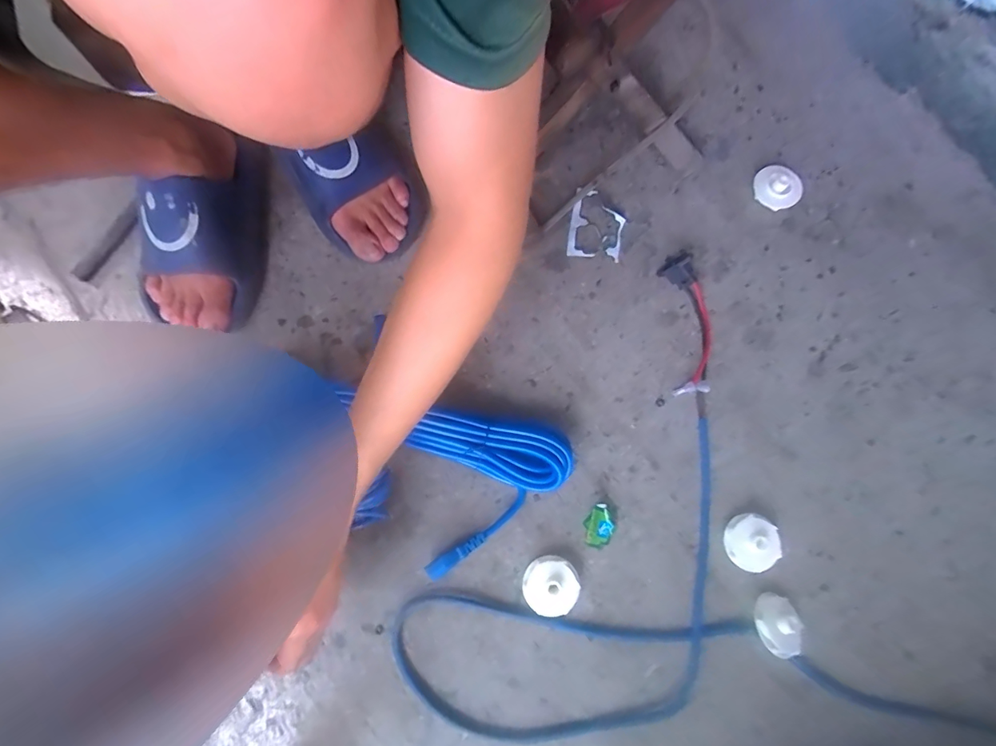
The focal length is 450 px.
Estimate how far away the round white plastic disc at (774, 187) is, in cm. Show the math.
Endpoints: (752, 187), (803, 187)
Physical size ≈ 6.0 cm
Size in the image = 803 − 752 = 51 px
Depth = focal length × physical size / size in the image = 450 × 6.0 / 51 = 52.9 cm
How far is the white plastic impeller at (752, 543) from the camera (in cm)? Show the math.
Endpoints: (752, 513), (752, 573)
Physical size ≈ 6.1 cm
Size in the image = 573 − 513 = 60 px
Depth = focal length × physical size / size in the image = 450 × 6.1 / 60 = 45.8 cm
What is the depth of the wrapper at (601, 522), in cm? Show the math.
Endpoints: (599, 502), (599, 548)
Physical size ≈ 4.7 cm
Size in the image = 548 − 502 = 46 px
Depth = focal length × physical size / size in the image = 450 × 4.7 / 46 = 46.0 cm
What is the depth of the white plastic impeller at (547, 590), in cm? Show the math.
Endpoints: (551, 554), (551, 618)
Physical size ≈ 6.3 cm
Size in the image = 618 − 554 = 64 px
Depth = focal length × physical size / size in the image = 450 × 6.3 / 64 = 44.3 cm
